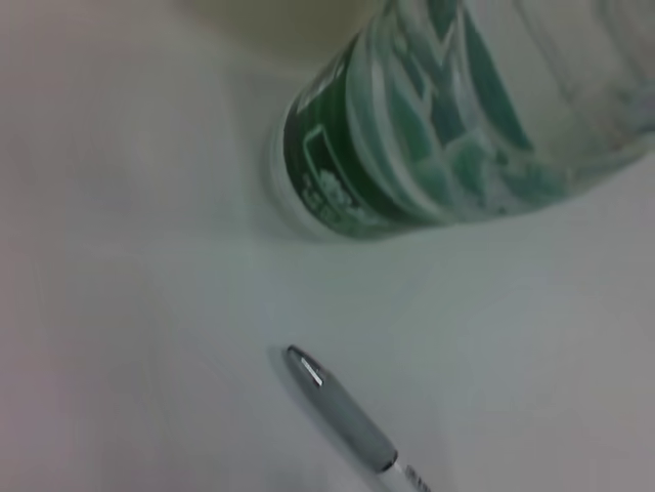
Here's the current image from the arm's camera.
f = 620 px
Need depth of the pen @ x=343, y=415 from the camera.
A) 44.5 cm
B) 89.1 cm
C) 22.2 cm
C)
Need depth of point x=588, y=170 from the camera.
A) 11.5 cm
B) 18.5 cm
A)
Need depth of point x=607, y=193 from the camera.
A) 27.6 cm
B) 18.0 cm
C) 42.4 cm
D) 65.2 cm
A)
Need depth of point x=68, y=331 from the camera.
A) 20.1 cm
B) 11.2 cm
A)
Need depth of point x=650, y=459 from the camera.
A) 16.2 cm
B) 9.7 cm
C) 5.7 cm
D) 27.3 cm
D)
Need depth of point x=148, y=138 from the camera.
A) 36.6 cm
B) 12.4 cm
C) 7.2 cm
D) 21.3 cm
D)
